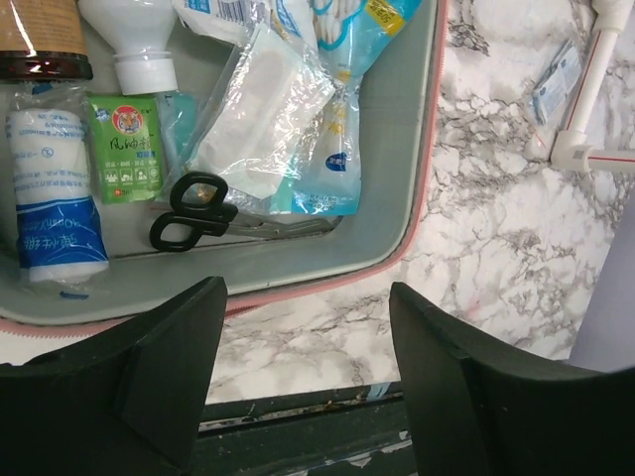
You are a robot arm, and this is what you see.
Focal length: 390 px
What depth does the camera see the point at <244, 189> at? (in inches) 10.0 inches
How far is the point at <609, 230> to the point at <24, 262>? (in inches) 34.9 inches
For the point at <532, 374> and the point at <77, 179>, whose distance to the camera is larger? The point at <77, 179>
